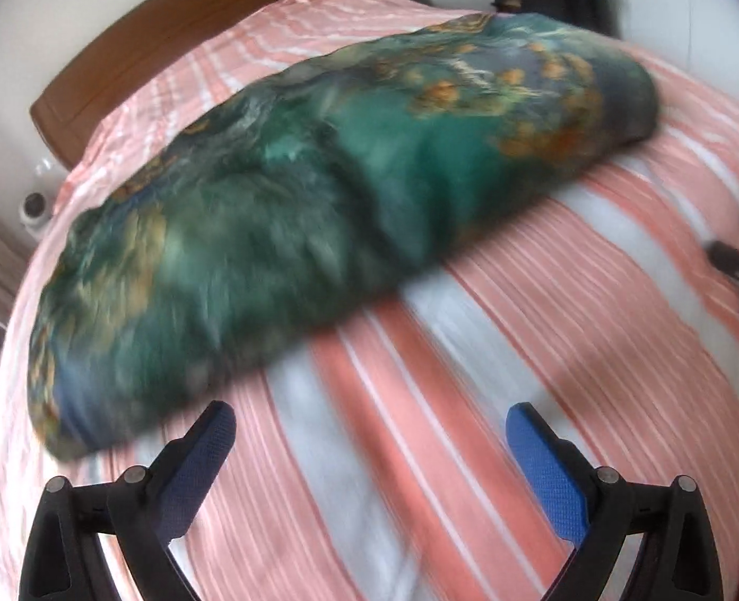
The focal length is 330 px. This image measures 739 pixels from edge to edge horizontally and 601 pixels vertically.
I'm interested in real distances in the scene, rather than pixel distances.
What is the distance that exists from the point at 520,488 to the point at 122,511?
0.13 metres

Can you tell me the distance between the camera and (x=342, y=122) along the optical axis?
16.0 centimetres

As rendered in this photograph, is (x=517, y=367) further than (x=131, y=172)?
No

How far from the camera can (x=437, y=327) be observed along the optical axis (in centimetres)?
15.1

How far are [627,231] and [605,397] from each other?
10.4 cm

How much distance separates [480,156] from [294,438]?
16.4 centimetres

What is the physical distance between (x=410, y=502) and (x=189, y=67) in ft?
4.83

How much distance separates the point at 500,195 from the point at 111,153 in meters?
1.24

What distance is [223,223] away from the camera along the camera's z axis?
0.15 meters

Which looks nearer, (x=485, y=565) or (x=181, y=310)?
(x=485, y=565)

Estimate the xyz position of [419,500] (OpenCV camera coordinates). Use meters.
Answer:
(0.020, 0.079, 0.112)

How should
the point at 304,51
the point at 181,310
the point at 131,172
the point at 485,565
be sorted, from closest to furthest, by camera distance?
the point at 485,565 → the point at 181,310 → the point at 131,172 → the point at 304,51

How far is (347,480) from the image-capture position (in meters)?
0.12

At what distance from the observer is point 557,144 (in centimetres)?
15.4

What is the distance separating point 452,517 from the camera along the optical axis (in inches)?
4.10

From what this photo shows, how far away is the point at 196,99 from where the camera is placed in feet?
2.35

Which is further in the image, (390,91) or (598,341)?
(390,91)

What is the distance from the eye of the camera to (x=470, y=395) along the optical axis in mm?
130

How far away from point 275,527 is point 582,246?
20.9 centimetres

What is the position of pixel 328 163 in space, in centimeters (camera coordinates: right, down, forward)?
(-2.0, -6.8, 15.1)

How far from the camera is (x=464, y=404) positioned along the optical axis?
128 millimetres

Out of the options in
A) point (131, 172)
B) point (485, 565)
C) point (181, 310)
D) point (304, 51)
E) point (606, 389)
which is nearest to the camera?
point (485, 565)

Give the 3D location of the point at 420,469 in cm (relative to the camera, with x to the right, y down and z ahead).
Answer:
(2.1, 6.8, 11.9)
